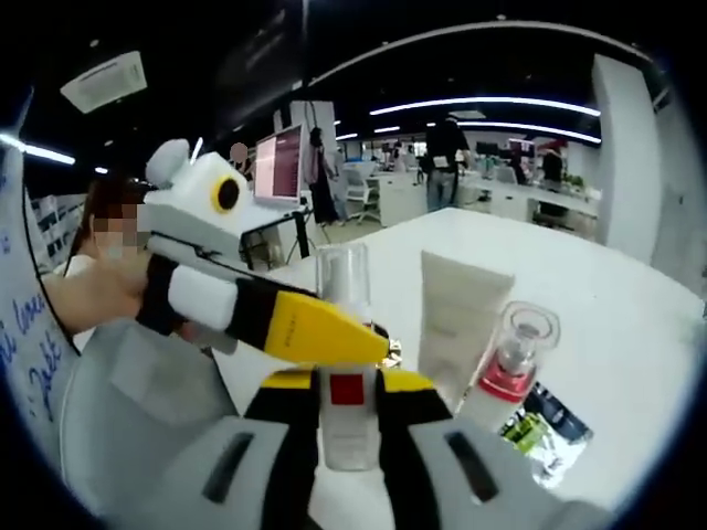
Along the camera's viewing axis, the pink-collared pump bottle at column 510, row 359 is 102 mm out.
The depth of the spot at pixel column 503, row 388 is 101 mm.
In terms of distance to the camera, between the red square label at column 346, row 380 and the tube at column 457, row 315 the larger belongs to the tube.
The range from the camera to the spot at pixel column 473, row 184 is 2217 mm.
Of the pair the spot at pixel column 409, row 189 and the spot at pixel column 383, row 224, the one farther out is the spot at pixel column 383, row 224.
